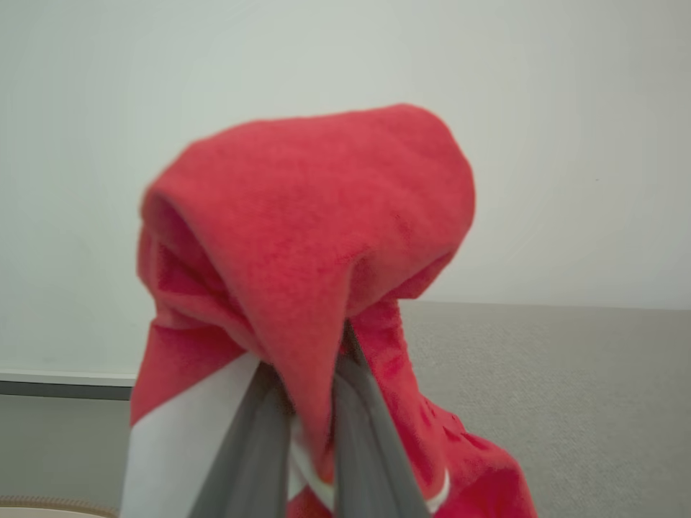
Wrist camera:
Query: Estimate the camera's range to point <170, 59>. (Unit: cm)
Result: About 55.1 centimeters
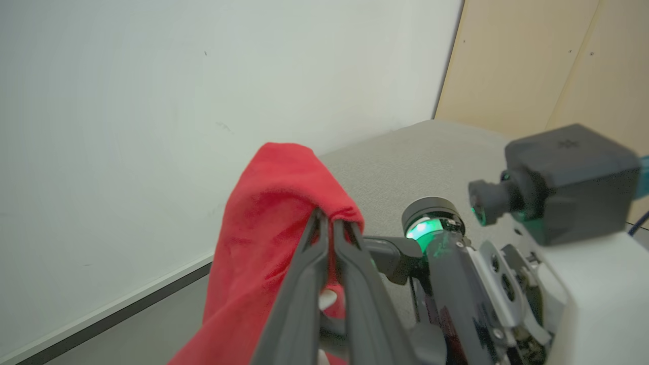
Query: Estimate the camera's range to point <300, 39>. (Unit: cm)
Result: About 69.5 centimeters
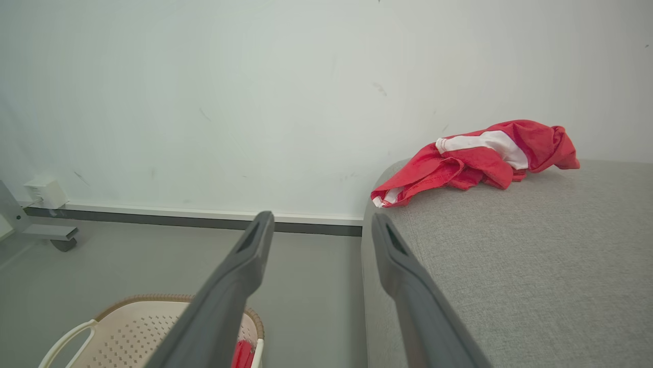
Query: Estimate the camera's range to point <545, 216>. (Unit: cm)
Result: About 27.5 centimeters
